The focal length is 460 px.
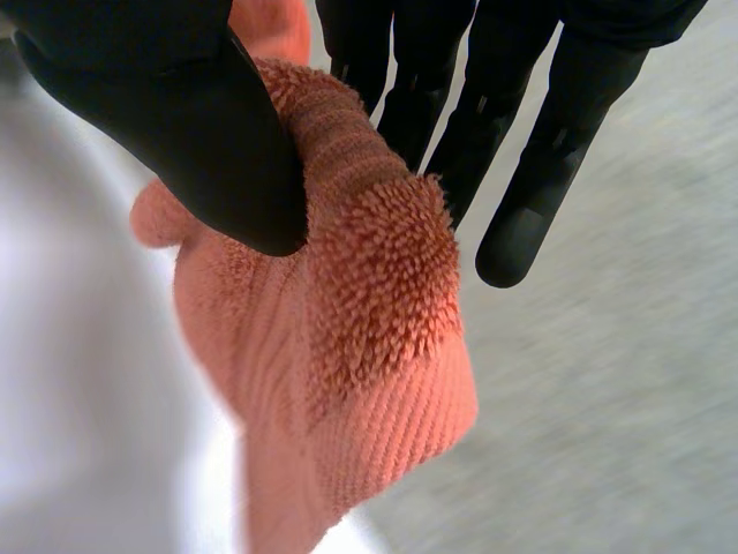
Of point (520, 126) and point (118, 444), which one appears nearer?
point (118, 444)

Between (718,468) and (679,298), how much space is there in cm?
18.5

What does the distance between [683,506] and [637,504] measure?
1.80 inches

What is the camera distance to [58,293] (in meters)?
0.369

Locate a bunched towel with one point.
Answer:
[358, 335]

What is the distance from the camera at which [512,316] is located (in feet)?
1.806

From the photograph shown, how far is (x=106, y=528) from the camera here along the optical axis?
0.263 m

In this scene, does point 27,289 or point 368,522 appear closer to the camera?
point 27,289

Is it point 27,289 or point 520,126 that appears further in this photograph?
point 520,126

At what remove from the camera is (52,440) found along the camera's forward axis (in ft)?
0.895

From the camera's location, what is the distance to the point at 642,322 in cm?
52.2

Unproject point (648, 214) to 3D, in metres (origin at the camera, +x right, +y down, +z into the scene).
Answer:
(0.340, -0.071, 0.540)

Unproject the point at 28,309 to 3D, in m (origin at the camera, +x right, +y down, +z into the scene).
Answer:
(-0.245, 0.027, 0.328)

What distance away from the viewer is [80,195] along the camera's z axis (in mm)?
516

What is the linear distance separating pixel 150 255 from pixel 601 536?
2.056ft

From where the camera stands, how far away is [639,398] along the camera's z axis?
1.675 feet

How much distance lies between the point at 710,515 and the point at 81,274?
2.248ft

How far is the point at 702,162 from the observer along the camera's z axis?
53.7cm
